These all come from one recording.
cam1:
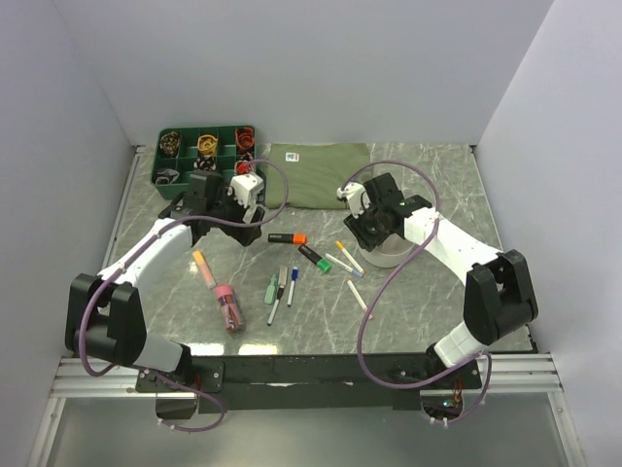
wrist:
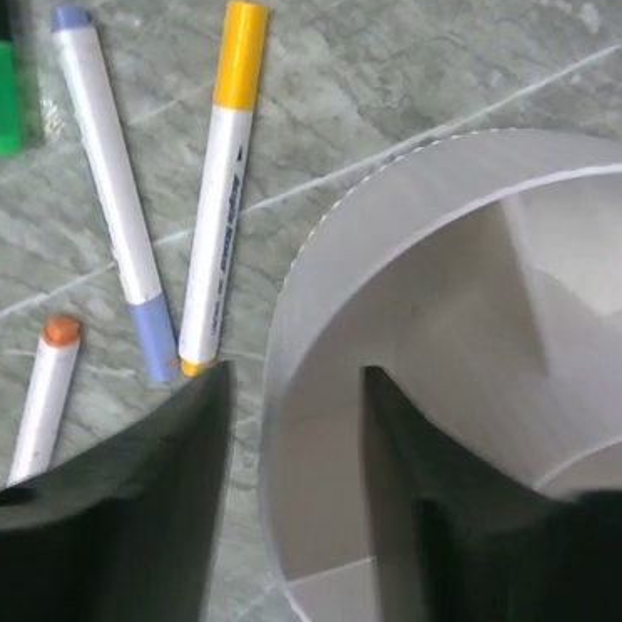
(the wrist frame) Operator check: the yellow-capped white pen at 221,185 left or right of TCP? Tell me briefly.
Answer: The yellow-capped white pen at 221,185? left.
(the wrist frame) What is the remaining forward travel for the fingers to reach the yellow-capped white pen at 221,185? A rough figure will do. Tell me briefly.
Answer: 8 cm forward.
